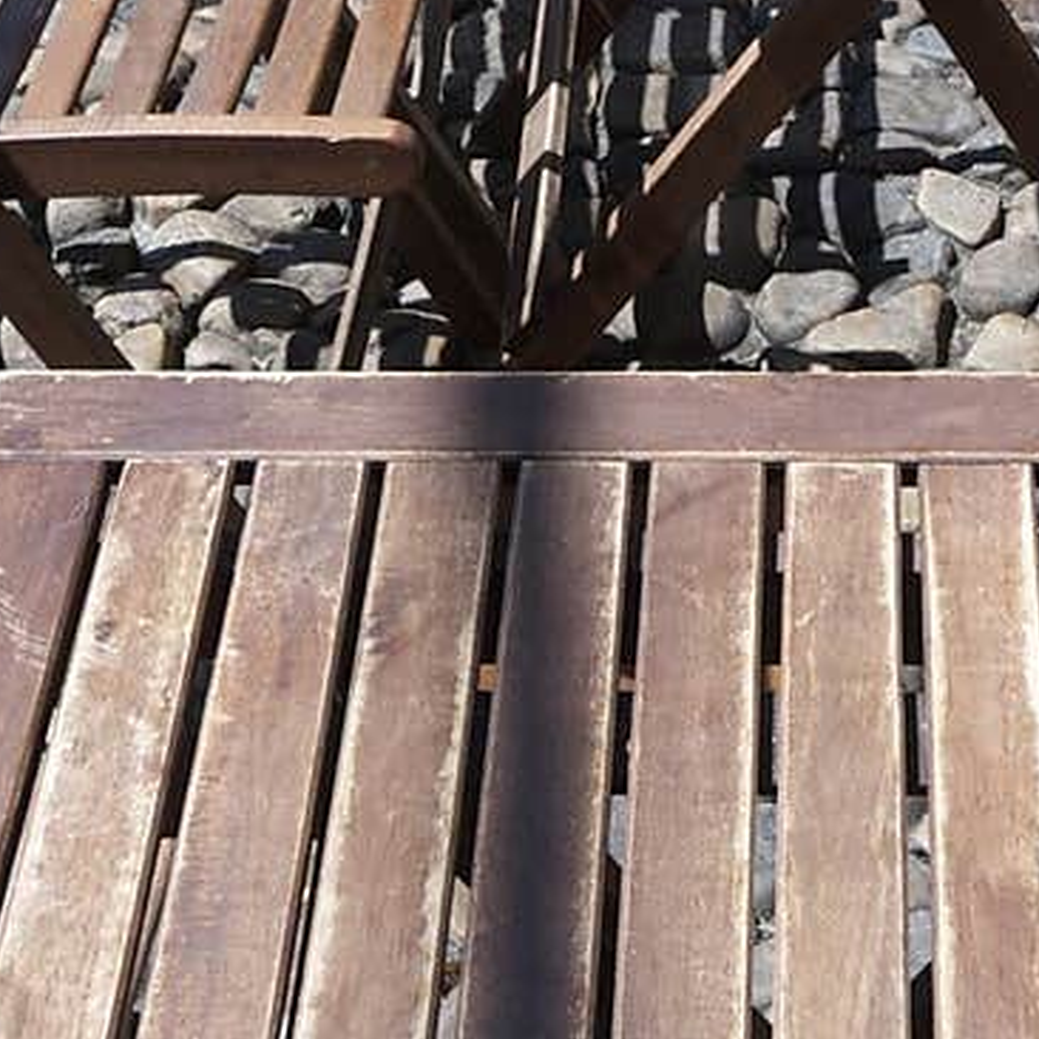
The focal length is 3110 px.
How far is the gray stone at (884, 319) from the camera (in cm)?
328.1
